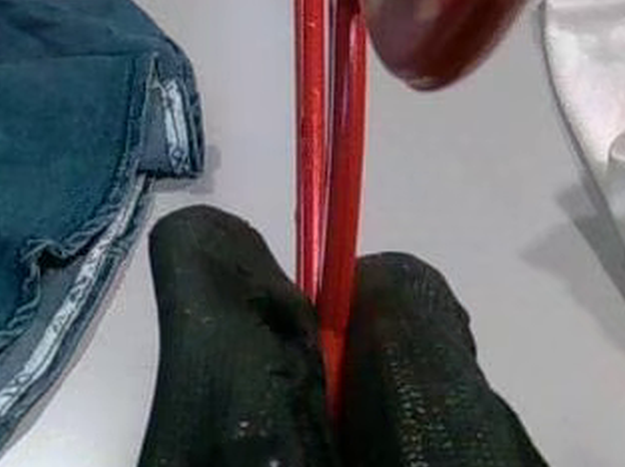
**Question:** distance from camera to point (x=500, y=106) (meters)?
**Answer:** Its depth is about 0.407 m.

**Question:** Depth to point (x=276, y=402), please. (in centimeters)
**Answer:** About 6.4 cm.

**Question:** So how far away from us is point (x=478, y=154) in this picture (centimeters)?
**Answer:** Roughly 36.9 cm.

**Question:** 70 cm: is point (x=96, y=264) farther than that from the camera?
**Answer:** no

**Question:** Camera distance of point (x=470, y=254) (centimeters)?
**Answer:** About 31.0 cm from the camera.

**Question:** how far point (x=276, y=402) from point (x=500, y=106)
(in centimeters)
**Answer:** They're about 36.4 cm apart.

